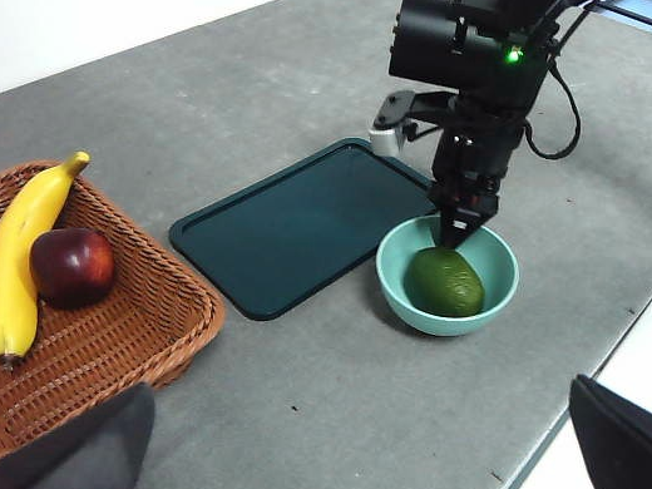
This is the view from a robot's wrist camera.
Give the depth of the dark tray at 291,222 relative to the camera. (Unit: centimetres)
That's 60.0 centimetres.
How far does the avocado at 444,281 sit from the spot at 208,94? (Unit: centimetres)
I'd say 47.5 centimetres.
distance from the teal bowl at 495,305 to the grey table at 329,395? (Unit: centimetres)
approx 15.8 centimetres
how far is the spot at 458,267 from the spot at 470,176 in real life
(Unit: centimetres)
It comes to 8.0 centimetres.
Find the distance between the grey table at 329,395 and the camera. (Unit: centimetres)
Its depth is about 45.5 centimetres.
Estimate the camera's range to the spot at 458,267. (Unit: centimetres)
Maybe 48.6 centimetres.
Depth check: is the spot at 470,176 in front of the spot at 615,220 from the camera's point of view? (Y/N)
Y.
does the teal bowl at 495,305 exceed 20 centimetres in distance from the camera
(Y/N)
Y.
